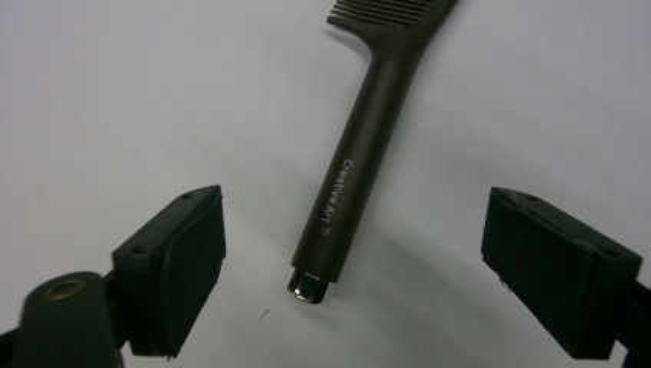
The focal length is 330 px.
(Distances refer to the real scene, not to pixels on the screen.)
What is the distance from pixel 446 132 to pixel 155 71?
0.459 ft

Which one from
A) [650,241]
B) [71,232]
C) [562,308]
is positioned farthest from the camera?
[71,232]

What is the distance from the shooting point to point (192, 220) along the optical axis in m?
0.077

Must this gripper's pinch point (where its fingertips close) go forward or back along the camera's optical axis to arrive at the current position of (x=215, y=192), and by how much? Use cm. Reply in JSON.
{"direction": "back", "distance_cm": 2.0}

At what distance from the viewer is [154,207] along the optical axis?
0.152 metres

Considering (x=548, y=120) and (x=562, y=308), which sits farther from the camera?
(x=548, y=120)

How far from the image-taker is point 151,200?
0.501 feet

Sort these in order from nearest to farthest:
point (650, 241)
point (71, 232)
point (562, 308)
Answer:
point (562, 308), point (650, 241), point (71, 232)

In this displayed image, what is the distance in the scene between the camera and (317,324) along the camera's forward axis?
136mm

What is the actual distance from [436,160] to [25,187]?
0.639ft

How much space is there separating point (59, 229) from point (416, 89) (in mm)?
177

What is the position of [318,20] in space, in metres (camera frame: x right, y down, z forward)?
(-0.003, -0.076, 0.156)

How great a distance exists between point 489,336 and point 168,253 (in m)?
0.121

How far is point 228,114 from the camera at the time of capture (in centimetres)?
15.5

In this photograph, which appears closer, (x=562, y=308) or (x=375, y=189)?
(x=562, y=308)

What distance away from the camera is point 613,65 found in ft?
0.449

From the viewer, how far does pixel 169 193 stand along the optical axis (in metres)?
0.152

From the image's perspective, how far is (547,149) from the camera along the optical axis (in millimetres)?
135

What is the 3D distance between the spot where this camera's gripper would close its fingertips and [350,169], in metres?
0.020

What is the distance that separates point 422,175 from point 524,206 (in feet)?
0.199

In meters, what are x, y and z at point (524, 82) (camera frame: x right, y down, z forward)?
(0.084, -0.043, 0.140)

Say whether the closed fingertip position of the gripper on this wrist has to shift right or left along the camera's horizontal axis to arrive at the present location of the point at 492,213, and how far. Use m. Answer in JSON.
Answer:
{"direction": "right", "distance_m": 0.036}

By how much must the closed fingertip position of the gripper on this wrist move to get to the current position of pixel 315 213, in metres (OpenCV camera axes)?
(-0.012, 0.005, 0.016)

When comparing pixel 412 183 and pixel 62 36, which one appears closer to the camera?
pixel 412 183

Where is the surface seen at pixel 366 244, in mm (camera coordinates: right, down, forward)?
(17, 25, 138)

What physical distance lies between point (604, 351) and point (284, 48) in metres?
0.152

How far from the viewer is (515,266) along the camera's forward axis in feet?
0.270
